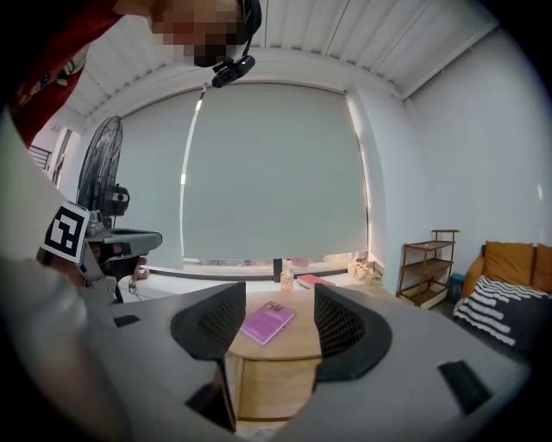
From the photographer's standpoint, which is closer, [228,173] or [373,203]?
[228,173]

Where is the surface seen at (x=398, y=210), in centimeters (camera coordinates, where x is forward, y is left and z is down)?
(101.5, -114.7, -10.4)

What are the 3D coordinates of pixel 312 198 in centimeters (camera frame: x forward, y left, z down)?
(112.8, -27.4, -19.4)

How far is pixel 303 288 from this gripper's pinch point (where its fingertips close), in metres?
0.94

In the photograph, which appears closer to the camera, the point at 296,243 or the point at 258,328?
the point at 258,328

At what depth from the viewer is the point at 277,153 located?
1095mm

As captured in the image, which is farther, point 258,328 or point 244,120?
point 244,120

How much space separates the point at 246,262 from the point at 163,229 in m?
0.84

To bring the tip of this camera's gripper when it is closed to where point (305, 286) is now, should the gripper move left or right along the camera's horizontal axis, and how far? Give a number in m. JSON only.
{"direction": "right", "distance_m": 0.190}

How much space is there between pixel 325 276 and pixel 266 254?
595mm

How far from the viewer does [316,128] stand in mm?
1160

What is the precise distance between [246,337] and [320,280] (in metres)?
0.70

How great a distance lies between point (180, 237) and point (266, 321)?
3.275ft

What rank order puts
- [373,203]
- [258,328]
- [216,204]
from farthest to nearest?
1. [373,203]
2. [216,204]
3. [258,328]

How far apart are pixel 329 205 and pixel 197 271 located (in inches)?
53.70

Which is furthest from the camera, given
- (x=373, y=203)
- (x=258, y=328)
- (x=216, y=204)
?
(x=373, y=203)

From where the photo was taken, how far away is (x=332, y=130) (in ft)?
3.89

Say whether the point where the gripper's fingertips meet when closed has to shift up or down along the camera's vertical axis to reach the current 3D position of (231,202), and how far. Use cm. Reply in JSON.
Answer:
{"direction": "up", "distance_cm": 20.5}

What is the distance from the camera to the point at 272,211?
1076mm

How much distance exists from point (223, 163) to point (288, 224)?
778 millimetres

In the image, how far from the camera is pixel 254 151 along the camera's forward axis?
1.07m

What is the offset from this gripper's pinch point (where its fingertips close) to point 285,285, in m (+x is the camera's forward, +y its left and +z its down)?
(0.753, -0.029, 0.403)

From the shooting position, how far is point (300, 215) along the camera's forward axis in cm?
110.8

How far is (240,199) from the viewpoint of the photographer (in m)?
1.04

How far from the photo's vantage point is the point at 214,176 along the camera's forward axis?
101.6 centimetres

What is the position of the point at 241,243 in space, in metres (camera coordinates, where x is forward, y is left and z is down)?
(1.035, 0.330, 0.191)

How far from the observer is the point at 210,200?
100.8cm
